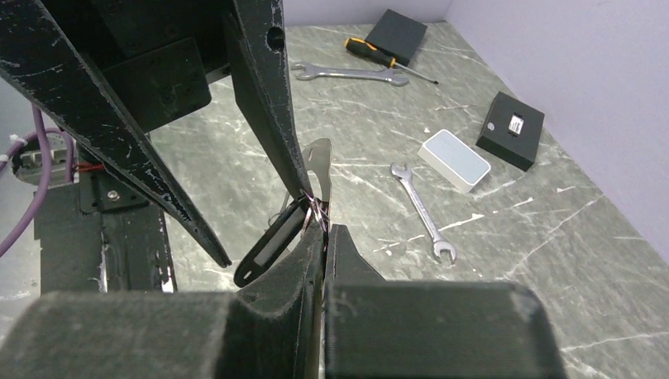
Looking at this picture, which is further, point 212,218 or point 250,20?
point 212,218

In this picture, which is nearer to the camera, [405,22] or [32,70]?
[32,70]

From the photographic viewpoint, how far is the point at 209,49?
0.518ft

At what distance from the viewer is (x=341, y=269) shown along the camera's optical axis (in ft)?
0.305

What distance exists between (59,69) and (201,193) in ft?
1.239

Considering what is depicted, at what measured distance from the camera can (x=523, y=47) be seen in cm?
72.1

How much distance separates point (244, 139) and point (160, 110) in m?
0.369

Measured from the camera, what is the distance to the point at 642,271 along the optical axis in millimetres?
541

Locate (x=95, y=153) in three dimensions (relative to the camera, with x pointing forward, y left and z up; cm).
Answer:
(12.1, 8.0, 1.2)

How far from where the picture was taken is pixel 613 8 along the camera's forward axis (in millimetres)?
563

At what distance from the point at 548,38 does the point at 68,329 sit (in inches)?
32.62

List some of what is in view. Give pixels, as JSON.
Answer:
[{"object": "keyring", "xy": [316, 207]}]

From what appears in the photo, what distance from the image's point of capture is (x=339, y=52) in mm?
708

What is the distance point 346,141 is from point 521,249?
309 mm

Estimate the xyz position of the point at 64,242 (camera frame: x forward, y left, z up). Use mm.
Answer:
(395, 294, -58)

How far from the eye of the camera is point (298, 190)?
167mm

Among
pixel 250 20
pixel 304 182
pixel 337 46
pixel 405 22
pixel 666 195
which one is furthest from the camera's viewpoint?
pixel 405 22

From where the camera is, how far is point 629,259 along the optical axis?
1.806 feet
